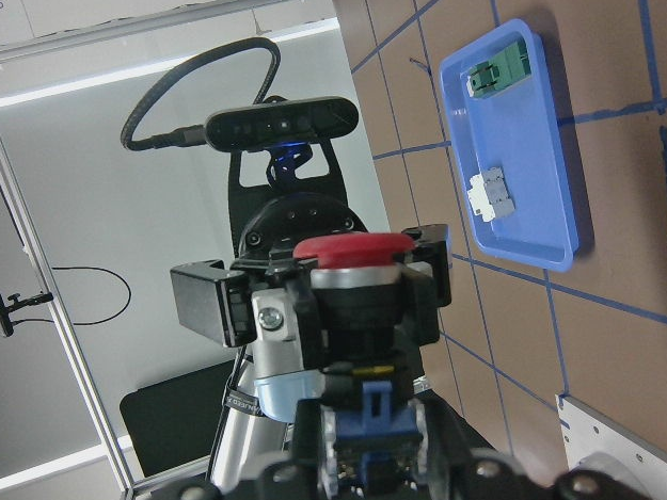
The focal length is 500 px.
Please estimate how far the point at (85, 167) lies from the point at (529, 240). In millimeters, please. 1802mm
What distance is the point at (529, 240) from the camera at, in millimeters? 765mm
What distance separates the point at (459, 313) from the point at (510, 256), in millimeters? 355mm
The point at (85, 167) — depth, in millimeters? 1983mm
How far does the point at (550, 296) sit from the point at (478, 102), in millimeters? 324mm
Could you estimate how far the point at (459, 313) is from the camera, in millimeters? 1122mm
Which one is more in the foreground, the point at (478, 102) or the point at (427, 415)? the point at (427, 415)
